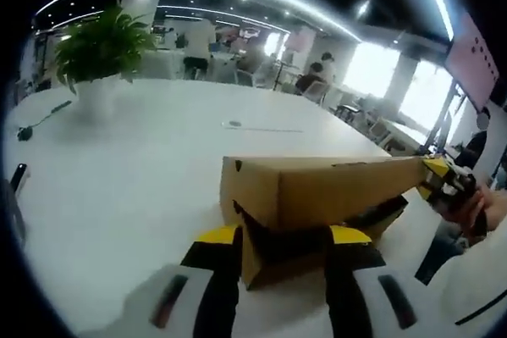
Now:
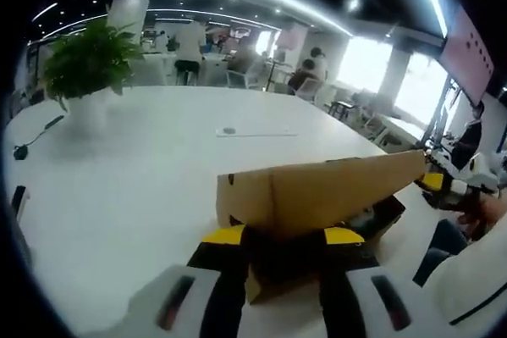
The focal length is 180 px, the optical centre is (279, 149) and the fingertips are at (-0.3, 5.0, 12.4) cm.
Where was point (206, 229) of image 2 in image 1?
[208, 214]
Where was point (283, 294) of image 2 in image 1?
[283, 281]
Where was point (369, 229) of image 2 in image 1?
[368, 218]
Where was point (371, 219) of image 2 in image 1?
[372, 211]
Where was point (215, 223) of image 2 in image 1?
[218, 207]
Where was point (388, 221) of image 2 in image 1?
[390, 213]
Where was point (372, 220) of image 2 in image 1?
[373, 211]
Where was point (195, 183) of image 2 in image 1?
[199, 169]
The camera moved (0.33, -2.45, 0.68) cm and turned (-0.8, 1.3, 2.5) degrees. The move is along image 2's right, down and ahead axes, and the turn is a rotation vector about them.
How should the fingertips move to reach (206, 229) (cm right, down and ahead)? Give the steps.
Match in image 1: (208, 214)
Lens distortion: too large to triangulate
Estimated depth ~ 24.2 cm
Right of the camera ~ -11.3 cm
Down from the camera ~ 12.5 cm
Offset = (right, down, depth) - fingertips = (-11.3, 12.5, 24.2) - (-0.3, 5.0, 12.4) = (-11.0, 7.5, 11.8) cm
Between the fingers? no
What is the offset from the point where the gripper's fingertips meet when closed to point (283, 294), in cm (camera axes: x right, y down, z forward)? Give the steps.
Match in image 1: (283, 281)
Lens distortion: too large to triangulate
Estimated depth ~ 18.2 cm
Right of the camera ~ 0.5 cm
Down from the camera ~ 19.3 cm
Offset = (right, down, depth) - fingertips = (0.5, 19.3, 18.2) - (-0.3, 5.0, 12.4) = (0.8, 14.3, 5.8) cm
Between the fingers? no
